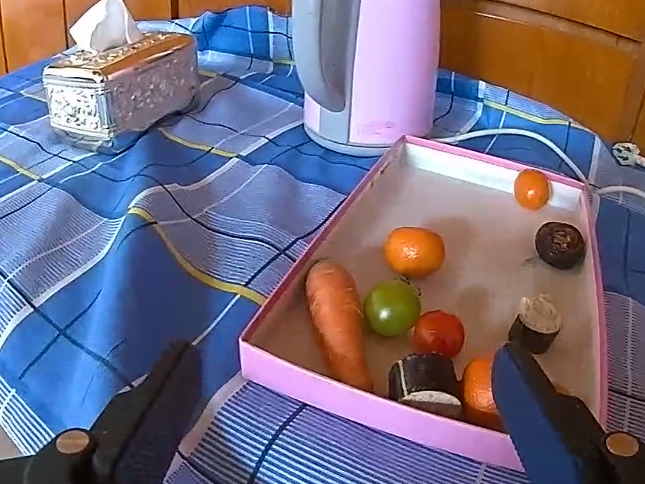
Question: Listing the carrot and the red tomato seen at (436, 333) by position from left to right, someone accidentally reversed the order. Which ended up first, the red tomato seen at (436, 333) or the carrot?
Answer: the red tomato

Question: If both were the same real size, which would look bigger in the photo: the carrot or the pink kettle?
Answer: the carrot

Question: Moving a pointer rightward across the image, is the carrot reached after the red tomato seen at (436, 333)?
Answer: no

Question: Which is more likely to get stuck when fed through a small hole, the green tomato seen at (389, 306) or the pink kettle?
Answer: the pink kettle

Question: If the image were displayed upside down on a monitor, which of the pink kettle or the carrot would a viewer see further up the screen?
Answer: the carrot

